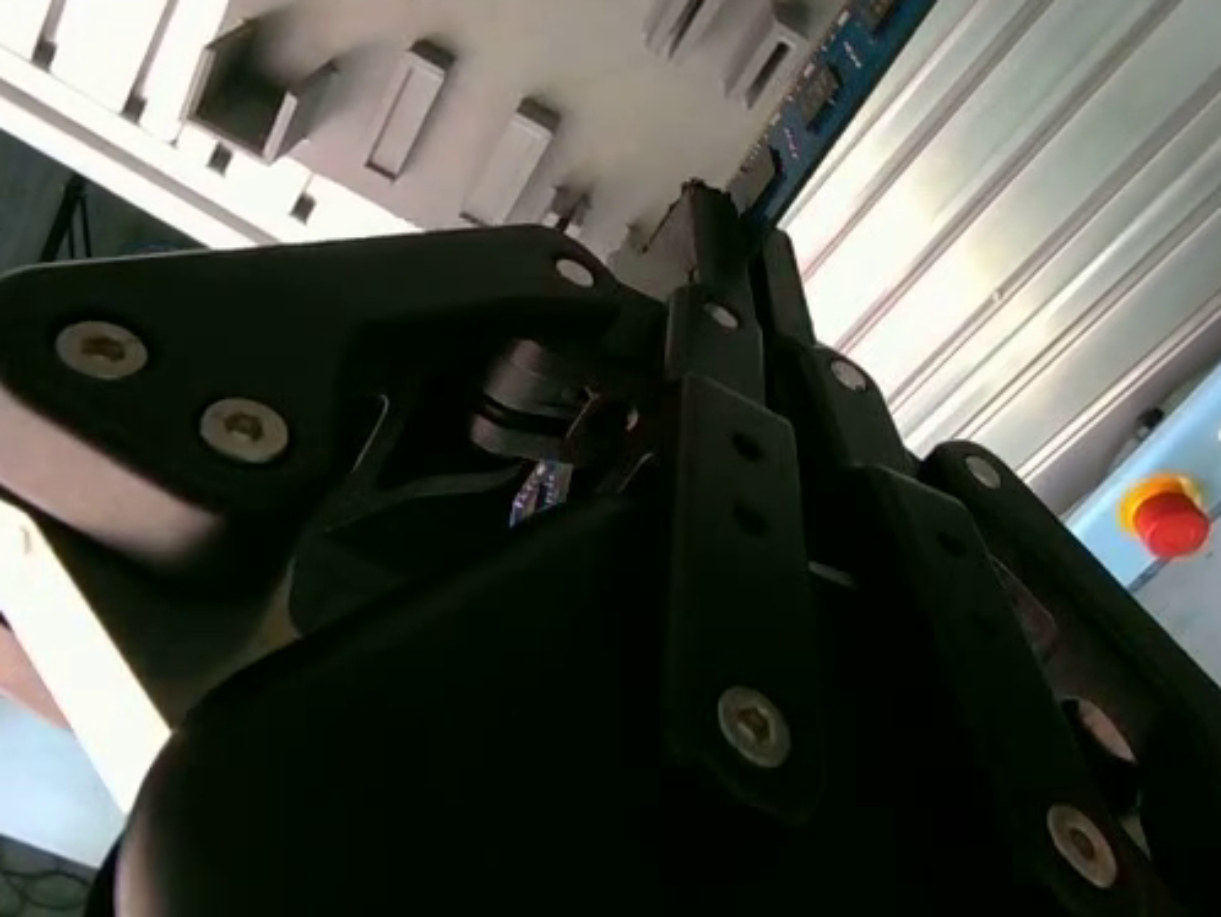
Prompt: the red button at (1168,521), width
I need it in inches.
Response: Around 1.2 inches.

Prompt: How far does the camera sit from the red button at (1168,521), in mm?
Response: Around 421 millimeters.

